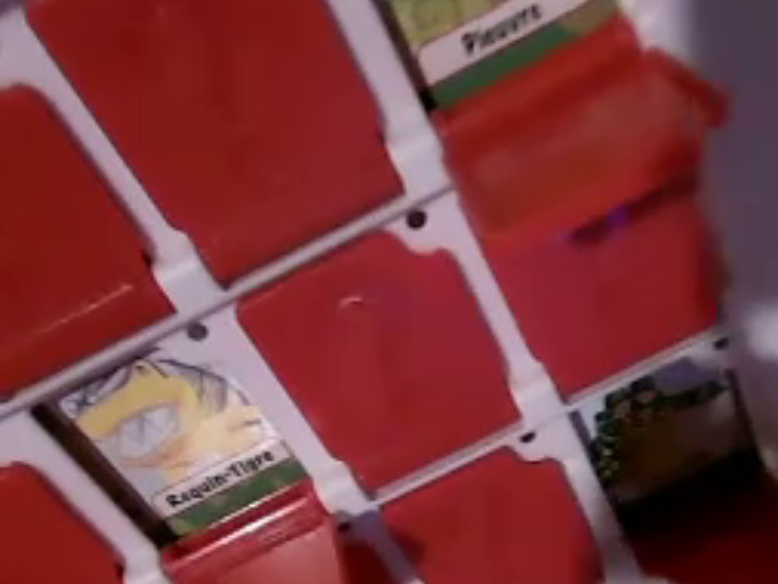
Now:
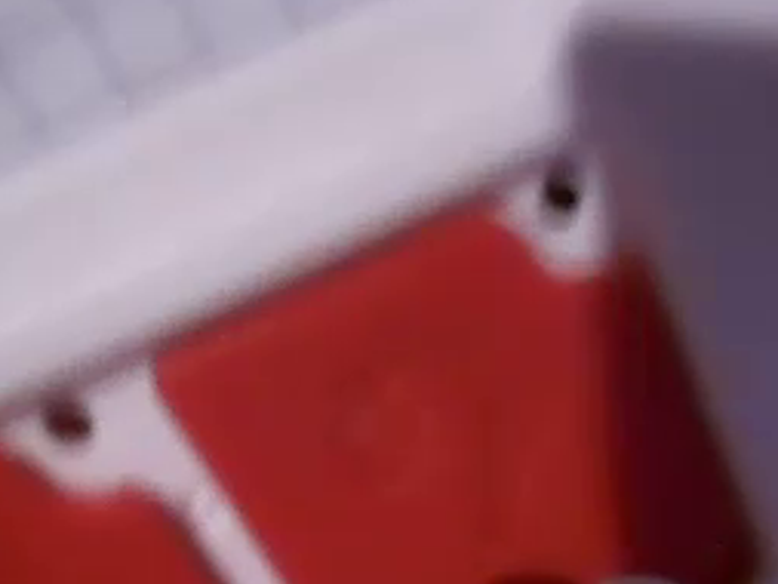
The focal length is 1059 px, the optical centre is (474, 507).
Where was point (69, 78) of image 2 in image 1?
out of view
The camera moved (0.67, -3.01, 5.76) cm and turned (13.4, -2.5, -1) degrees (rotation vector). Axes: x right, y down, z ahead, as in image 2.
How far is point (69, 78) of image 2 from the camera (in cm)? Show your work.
Same point in image 1: out of view, so can't triangulate
Estimated depth ~ 5.4 cm
